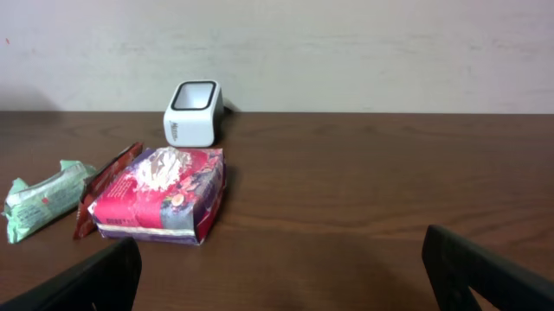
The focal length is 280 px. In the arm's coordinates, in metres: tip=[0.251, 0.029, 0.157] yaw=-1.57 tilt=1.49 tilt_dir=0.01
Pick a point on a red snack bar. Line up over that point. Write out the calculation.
Red snack bar: pixel (99, 181)
Where the gripper would land: below the picture
Offset right in the picture ≈ -0.239 m
Offset up in the picture ≈ 0.235 m
Picture right, in the arm's axes = (cos(yaw), sin(yaw)) = (cos(-1.57), sin(-1.57)) = (0.001, -1.000)
Picture up, in the arm's axes = (-sin(yaw), cos(yaw)) = (1.000, 0.001)
Move = offset right × picture right + offset up × picture up = -0.239 × (0.001, -1.000) + 0.235 × (1.000, 0.001) = (0.235, 0.239) m
Goal = tip + move = (0.251, 0.029) + (0.235, 0.239) = (0.486, 0.268) m
Length of the move = √(0.235² + 0.239²) = 0.335 m
Lined up before the move (within 0.02 m)? 0.335 ≥ 0.02, so no
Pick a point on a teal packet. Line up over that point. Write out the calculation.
Teal packet: pixel (39, 202)
Where the gripper would land: below the picture
Offset right in the picture ≈ -0.288 m
Offset up in the picture ≈ 0.192 m
Picture right, in the arm's axes = (cos(yaw), sin(yaw)) = (cos(-1.57), sin(-1.57)) = (0.001, -1.000)
Picture up, in the arm's axes = (-sin(yaw), cos(yaw)) = (1.000, 0.001)
Move = offset right × picture right + offset up × picture up = -0.288 × (0.001, -1.000) + 0.192 × (1.000, 0.001) = (0.192, 0.288) m
Goal = tip + move = (0.251, 0.029) + (0.192, 0.288) = (0.443, 0.317) m
Length of the move = √(0.192² + 0.288²) = 0.346 m
Lined up before the move (within 0.02 m)? 0.346 ≥ 0.02, so no
